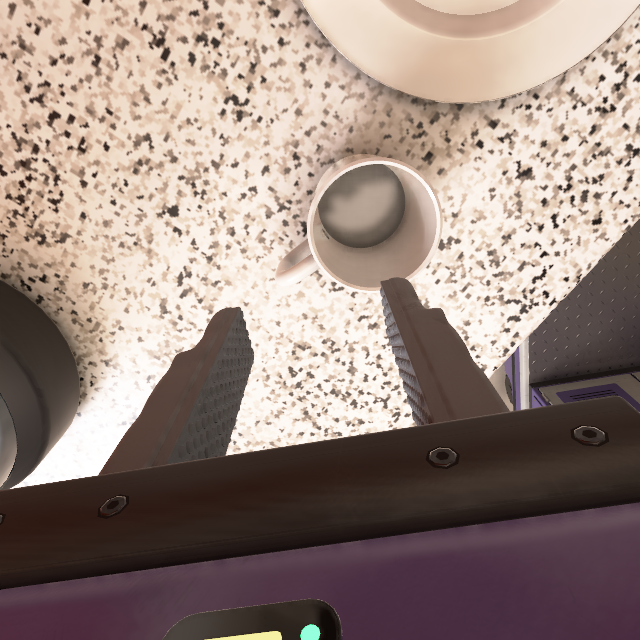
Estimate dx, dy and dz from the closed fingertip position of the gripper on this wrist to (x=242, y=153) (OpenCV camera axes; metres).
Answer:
(-0.056, -0.125, 0.158)

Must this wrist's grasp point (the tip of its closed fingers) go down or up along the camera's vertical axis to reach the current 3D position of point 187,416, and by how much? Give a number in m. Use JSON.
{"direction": "down", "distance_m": 0.023}

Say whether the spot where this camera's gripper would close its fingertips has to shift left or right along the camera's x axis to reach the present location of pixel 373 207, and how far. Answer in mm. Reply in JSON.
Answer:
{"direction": "right", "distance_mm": 43}

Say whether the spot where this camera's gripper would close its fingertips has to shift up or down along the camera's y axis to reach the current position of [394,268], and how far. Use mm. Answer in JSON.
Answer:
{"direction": "up", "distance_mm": 34}

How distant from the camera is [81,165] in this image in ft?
1.136

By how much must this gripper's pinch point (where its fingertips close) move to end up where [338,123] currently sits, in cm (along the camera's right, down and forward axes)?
(1.6, -14.4, 15.0)

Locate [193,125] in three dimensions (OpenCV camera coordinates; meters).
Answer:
(-0.093, -0.142, 0.336)

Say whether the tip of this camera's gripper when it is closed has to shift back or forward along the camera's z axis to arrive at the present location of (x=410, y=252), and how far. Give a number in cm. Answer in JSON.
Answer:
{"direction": "forward", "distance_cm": 12.0}

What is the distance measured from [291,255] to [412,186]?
99 millimetres

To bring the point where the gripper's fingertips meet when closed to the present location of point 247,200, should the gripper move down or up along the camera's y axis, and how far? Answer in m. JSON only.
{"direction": "up", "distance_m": 0.093}

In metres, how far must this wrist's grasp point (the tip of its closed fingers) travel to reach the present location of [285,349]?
0.225

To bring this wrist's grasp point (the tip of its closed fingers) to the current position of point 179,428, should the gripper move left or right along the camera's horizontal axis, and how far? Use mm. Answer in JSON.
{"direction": "left", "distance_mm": 31}

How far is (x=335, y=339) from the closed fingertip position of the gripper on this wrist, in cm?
21.9

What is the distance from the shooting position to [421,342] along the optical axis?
0.123m

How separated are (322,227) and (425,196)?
0.095m

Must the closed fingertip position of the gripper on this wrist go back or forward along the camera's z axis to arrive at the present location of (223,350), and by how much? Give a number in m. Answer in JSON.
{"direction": "back", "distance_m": 0.036}

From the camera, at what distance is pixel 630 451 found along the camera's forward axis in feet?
0.200

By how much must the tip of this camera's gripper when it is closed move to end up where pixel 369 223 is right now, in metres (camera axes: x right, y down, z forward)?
(0.041, -0.076, 0.172)

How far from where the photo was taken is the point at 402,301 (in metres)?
0.153

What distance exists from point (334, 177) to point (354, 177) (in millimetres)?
92
